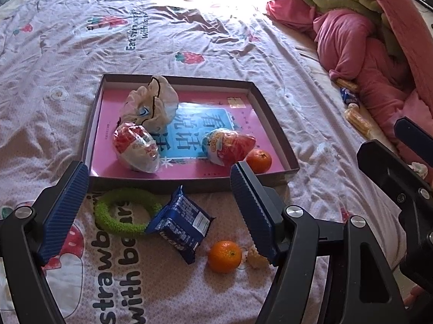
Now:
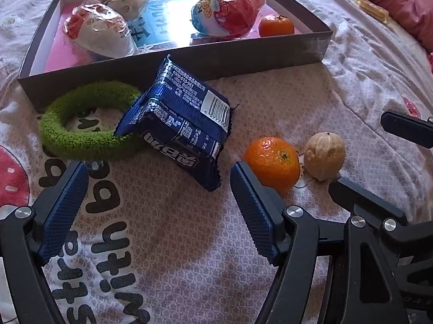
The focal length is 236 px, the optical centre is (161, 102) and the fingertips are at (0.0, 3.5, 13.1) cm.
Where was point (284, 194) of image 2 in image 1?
[229, 272]
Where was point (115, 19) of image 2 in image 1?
[151, 146]
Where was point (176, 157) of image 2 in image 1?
[174, 244]
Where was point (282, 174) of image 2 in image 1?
[228, 263]
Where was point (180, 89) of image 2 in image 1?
[184, 212]
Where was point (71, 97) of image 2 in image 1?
[116, 195]
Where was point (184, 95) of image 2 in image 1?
[186, 216]
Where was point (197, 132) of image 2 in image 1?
[188, 237]
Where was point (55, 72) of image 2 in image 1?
[108, 178]
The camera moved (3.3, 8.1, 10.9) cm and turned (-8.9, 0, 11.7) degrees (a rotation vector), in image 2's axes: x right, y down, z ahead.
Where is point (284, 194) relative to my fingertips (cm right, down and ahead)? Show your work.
Same point in image 1: (229, 272)
Lens distortion: too large to triangulate
Estimated depth ≈ 12.7 cm
Right of the camera ≈ 7.8 cm
Down from the camera ≈ 5.9 cm
Offset = (right, down, depth) − fingertips = (7.8, 5.9, 12.7) − (0.0, 3.5, 13.1) = (7.8, 2.4, -0.4) cm
If I closed now, would that point be between the fingertips? no
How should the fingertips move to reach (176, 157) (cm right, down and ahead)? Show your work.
Same point in image 1: (174, 244)
Lens distortion: too large to triangulate
Estimated depth ≈ 13.7 cm
Right of the camera = (x − centre x) × depth / focal length = (176 − 161) × 13.7 / 236 = 0.9 cm
Down from the camera = (y − centre y) × depth / focal length = (157 − 102) × 13.7 / 236 = 3.2 cm
Offset = (right, down, depth) − fingertips = (0.9, 3.2, 13.7) − (0.0, 3.5, 13.1) = (0.9, -0.3, 0.6) cm
If I closed now, would that point be between the fingertips? maybe
